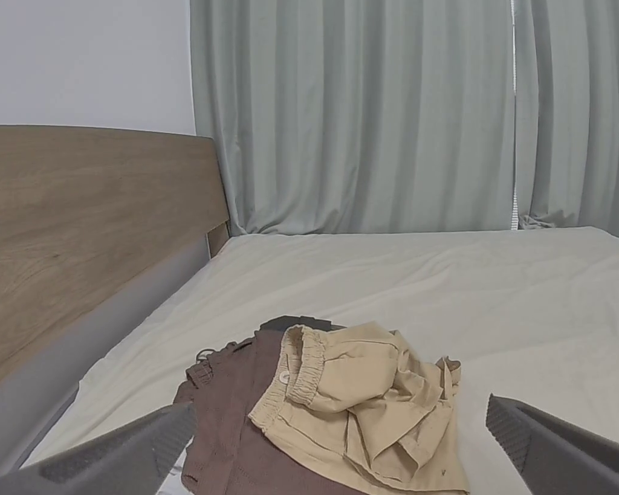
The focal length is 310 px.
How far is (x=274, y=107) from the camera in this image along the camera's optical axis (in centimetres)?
135.2

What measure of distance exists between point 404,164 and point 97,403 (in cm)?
141.1

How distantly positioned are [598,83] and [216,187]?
202.1 centimetres

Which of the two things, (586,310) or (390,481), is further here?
(586,310)

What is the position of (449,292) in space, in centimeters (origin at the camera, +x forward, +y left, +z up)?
(79.9, -38.0, -12.3)

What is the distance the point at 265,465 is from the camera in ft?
1.023

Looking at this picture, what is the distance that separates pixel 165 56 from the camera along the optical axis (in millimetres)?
1075

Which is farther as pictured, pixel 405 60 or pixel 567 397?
pixel 405 60

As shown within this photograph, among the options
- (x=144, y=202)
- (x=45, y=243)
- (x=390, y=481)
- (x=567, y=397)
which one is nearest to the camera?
(x=390, y=481)

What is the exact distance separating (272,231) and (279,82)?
0.691 metres

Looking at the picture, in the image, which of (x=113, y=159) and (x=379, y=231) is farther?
(x=379, y=231)

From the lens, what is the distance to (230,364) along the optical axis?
473 mm

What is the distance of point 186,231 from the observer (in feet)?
3.550

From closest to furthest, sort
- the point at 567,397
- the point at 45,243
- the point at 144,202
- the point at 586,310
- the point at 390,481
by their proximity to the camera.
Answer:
the point at 390,481
the point at 567,397
the point at 45,243
the point at 586,310
the point at 144,202

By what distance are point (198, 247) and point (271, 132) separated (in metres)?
0.605

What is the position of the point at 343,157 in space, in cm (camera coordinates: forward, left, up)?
(138.5, -14.9, 40.8)

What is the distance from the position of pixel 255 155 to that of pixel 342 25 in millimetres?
703

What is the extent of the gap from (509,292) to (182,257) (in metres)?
1.089

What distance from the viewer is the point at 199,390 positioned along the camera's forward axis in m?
0.428

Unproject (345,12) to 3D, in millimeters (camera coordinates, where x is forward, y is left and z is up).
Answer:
(1167, -140, 1024)

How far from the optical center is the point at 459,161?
134.1 cm

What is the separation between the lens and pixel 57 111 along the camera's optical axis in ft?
1.891

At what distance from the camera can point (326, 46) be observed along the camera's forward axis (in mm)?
1259
